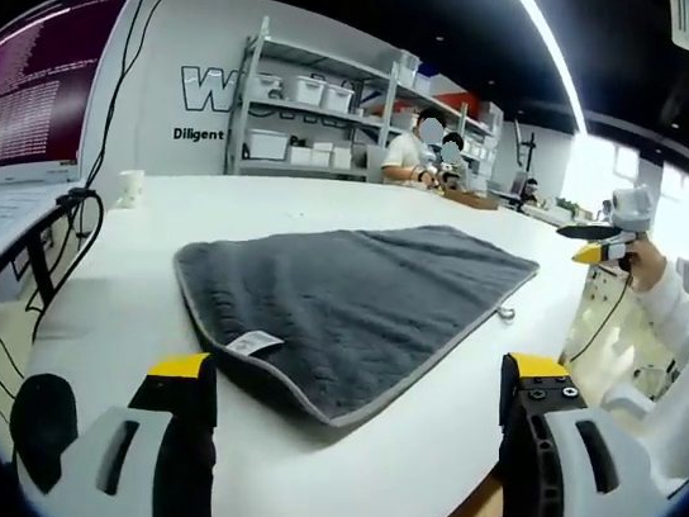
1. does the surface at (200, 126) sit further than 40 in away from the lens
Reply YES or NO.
YES
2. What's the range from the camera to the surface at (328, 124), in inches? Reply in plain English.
The surface at (328, 124) lies at roughly 116.4 in from the camera.
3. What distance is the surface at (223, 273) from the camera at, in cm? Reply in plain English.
The depth of the surface at (223, 273) is 31.8 cm.
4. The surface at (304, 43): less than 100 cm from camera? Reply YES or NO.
NO
